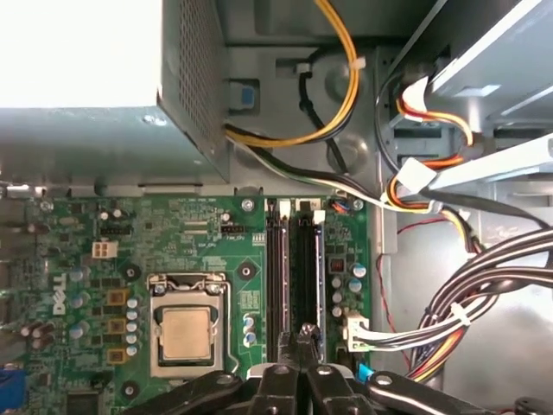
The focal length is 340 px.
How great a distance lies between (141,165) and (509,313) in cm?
26.6

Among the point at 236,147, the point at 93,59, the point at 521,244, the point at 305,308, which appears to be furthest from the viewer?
the point at 236,147

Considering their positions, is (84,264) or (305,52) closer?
(84,264)

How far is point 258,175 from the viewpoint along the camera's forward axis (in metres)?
0.238

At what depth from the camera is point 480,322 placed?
24.5 centimetres

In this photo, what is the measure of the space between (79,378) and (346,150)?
0.233 metres

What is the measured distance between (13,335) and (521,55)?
309mm

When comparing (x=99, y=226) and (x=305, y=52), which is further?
(x=305, y=52)

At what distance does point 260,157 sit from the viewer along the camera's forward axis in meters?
0.219

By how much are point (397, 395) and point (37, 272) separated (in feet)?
0.752

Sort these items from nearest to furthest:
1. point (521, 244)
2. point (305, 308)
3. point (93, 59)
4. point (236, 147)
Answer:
point (93, 59) < point (521, 244) < point (305, 308) < point (236, 147)

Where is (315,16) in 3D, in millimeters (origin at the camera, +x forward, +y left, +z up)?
(209, -25, 120)

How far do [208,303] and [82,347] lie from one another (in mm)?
87

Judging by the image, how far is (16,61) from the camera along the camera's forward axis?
0.280 ft

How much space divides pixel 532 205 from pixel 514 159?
0.375 ft

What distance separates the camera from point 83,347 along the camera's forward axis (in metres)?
0.219

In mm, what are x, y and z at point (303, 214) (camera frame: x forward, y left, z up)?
(215, -18, -2)

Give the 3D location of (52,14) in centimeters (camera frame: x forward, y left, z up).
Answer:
(8.6, 5.7, 5.0)

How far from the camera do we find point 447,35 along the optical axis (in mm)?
159

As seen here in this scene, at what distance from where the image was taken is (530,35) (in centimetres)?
12.4

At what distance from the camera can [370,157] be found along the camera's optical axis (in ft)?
0.790

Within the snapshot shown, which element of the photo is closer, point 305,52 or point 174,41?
point 174,41

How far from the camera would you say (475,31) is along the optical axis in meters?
0.138
